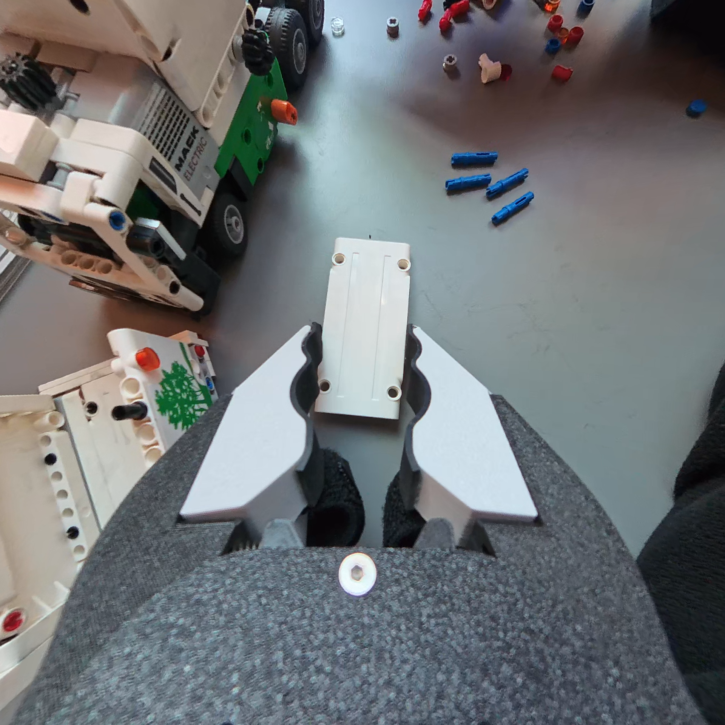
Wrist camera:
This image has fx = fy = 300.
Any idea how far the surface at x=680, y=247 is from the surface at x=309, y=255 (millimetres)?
191 millimeters
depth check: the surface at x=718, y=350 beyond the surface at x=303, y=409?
yes
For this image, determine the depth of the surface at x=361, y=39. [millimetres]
187 millimeters
